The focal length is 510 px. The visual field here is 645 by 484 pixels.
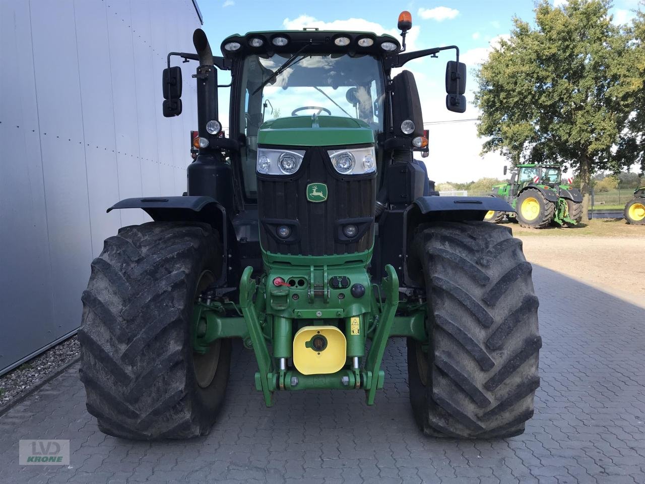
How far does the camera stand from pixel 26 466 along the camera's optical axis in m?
2.81

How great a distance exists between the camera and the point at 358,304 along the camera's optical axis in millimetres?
2729

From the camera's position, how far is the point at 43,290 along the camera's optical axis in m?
4.61

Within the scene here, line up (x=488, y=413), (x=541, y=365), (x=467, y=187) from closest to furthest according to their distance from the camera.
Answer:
(x=488, y=413) → (x=541, y=365) → (x=467, y=187)

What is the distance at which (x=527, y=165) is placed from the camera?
65.1ft

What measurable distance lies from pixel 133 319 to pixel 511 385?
6.52 ft

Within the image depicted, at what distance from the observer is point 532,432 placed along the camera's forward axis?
10.3 ft

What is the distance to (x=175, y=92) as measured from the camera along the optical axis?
388 cm

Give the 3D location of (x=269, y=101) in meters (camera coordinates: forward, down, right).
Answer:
(3.98, -1.09, -0.41)

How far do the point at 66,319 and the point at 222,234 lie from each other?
8.28 feet

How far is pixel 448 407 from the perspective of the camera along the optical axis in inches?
106

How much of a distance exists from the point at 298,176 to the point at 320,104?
4.65 feet

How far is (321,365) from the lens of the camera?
2686 mm

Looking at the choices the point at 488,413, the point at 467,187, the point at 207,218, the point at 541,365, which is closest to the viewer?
the point at 488,413

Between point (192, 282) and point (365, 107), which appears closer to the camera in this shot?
point (192, 282)

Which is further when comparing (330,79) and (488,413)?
(330,79)

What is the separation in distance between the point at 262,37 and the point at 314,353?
229cm

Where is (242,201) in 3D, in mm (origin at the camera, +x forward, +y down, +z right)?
(4055, -316, -634)

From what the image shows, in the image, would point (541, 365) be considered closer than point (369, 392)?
No

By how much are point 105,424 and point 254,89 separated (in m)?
2.54

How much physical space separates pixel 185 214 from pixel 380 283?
1.37 metres

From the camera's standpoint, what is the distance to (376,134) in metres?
3.95

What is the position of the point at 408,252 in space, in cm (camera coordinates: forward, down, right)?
(342, 7, 58)
